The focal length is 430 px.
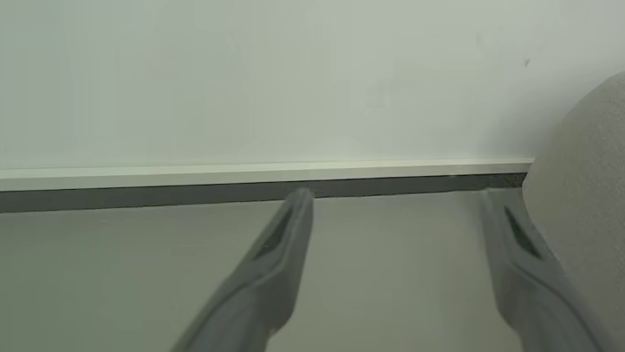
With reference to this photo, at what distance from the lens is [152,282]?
0.539 m

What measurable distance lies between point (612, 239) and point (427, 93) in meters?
0.294

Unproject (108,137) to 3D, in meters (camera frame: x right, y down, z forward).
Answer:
(-0.236, -0.045, 0.545)

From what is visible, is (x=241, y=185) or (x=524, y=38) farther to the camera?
(x=241, y=185)

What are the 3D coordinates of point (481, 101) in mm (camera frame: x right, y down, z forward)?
(246, -110, 577)

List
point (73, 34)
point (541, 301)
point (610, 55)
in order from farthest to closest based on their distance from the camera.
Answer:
point (610, 55), point (73, 34), point (541, 301)

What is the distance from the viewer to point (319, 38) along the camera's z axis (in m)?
0.491

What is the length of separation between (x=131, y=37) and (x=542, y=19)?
1.593 feet

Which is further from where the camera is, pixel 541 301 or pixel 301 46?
pixel 301 46

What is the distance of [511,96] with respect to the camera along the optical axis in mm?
577

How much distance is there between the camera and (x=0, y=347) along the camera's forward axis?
0.471 meters

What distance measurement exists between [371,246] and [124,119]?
0.353 m

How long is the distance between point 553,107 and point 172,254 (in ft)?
1.938

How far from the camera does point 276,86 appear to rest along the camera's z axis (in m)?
0.525

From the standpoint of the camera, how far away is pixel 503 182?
0.677 m

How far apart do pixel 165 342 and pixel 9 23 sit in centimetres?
35.3

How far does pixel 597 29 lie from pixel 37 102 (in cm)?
69.8

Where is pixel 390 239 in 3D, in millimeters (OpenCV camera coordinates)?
(118, 95, 616)

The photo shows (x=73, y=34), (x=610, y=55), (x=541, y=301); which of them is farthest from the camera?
(x=610, y=55)

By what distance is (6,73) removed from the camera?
0.480 meters

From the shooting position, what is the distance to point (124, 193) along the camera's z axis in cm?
59.8

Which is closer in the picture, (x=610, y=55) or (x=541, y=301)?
(x=541, y=301)

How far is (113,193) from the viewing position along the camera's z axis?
1.955ft
